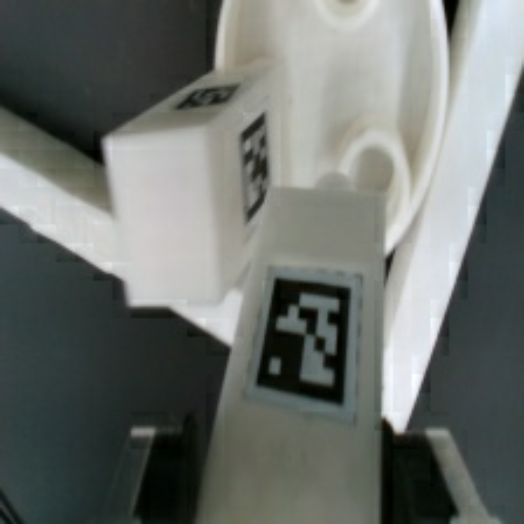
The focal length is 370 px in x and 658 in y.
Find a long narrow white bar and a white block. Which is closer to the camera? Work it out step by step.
Long narrow white bar: at (487, 38), depth ≈ 14.6 cm
White block: at (190, 176), depth ≈ 12.0 cm
Depths: 12.0 < 14.6
Answer: white block
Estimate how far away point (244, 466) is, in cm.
7.4
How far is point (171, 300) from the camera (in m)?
0.132
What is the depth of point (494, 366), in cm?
21.0
